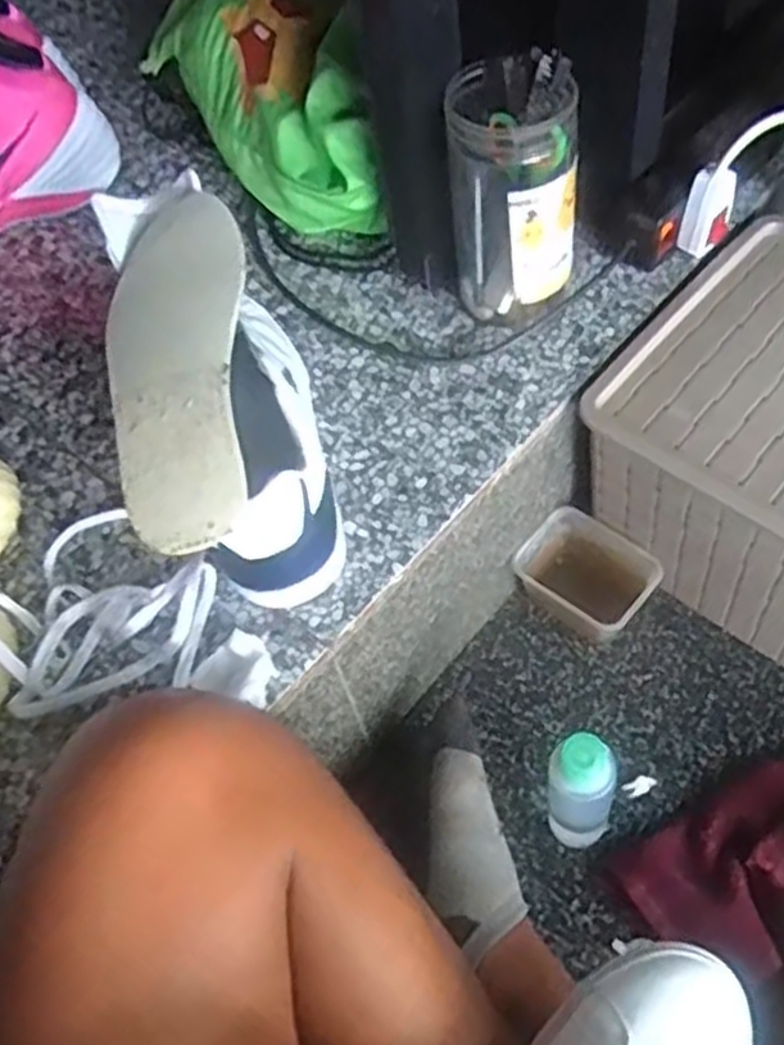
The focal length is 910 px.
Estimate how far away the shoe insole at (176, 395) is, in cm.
56.3
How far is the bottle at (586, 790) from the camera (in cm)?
62.6
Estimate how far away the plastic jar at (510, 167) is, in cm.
66.0
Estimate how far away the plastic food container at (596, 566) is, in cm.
75.1
